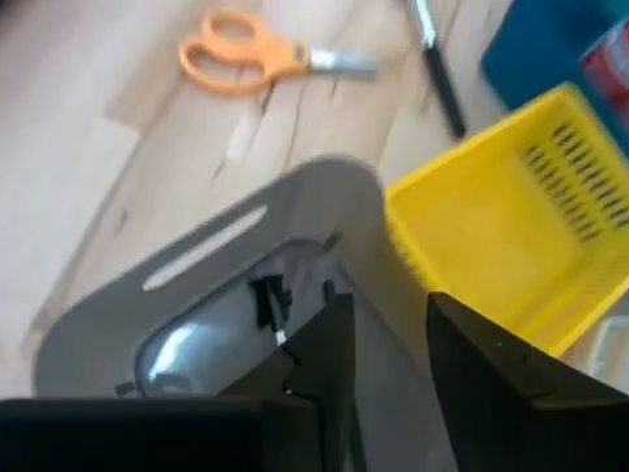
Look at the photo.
The gap between the jaw tips and the grey tray at (x=237, y=249) is about 11.3 cm.
The gap between the jaw tips and the yellow tray at (x=527, y=224) is about 21.1 cm.
